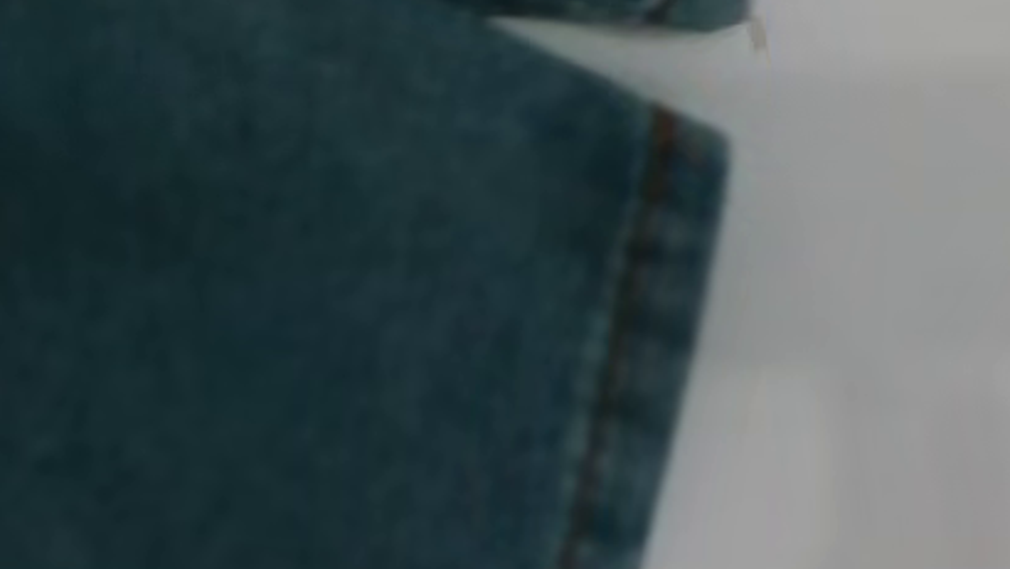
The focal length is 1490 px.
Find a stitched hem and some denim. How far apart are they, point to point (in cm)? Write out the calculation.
Stitched hem: pixel (656, 311), depth ≈ 25.4 cm
Denim: pixel (181, 328), depth ≈ 24.2 cm
Offset in the image plane ≈ 7.9 cm
Depth offset = 25.4 − 24.2 = 1.2 cm
Total distance = √(offset in the image plane² + depth offset²) = √(7.9² + 1.2²) = 8.0 cm
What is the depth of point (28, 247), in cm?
24.3
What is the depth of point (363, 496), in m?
0.238
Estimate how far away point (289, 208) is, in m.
0.250
